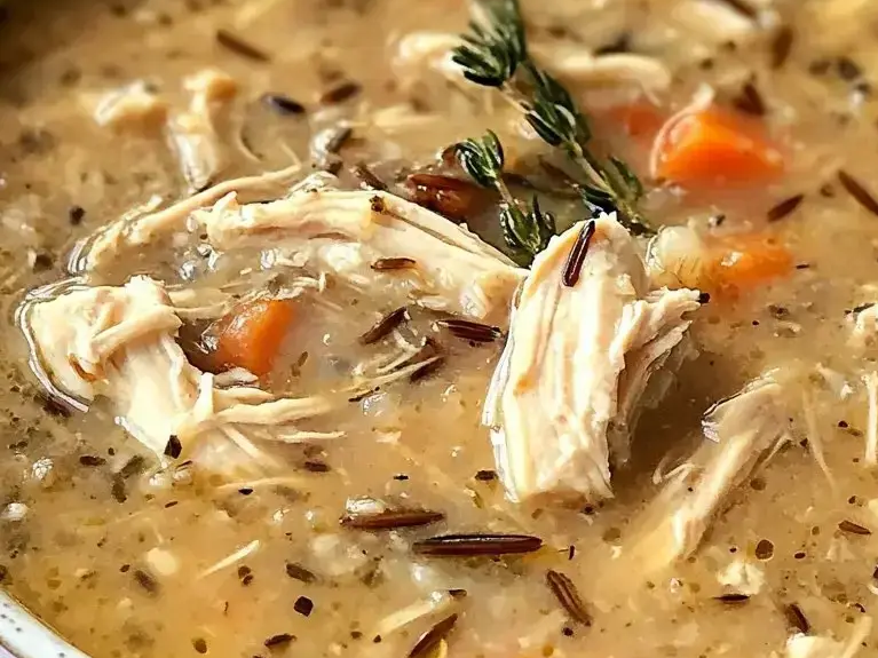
- 3D dist the orange carrot chunk at (713, 150) to the chicken piece at (371, 240): 43 mm
- the point at (45, 332) depth from viewpoint: 288 mm
- d(the wild rice grain at (476, 545), the fresh thyme sprig at (544, 105)): 61 mm
- the wild rice grain at (476, 545) z-depth: 271 mm
- estimated depth of the fresh thyme sprig at (544, 105): 310 mm
- the chicken piece at (371, 240) range from camera: 295 mm
